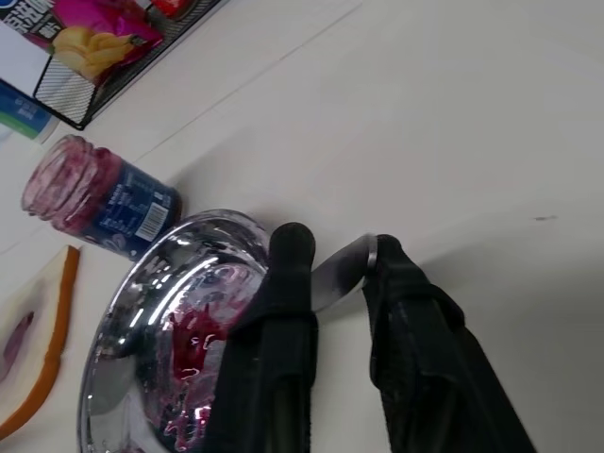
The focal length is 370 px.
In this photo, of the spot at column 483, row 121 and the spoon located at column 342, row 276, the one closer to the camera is the spoon located at column 342, row 276.
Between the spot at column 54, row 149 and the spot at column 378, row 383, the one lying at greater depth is the spot at column 54, row 149.
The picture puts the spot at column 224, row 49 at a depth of 34 cm.
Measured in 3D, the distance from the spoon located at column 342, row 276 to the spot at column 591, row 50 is 14 cm.
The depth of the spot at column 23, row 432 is 27 cm.
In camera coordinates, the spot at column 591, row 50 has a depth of 14 cm.
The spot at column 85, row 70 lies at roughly 47 cm from the camera.
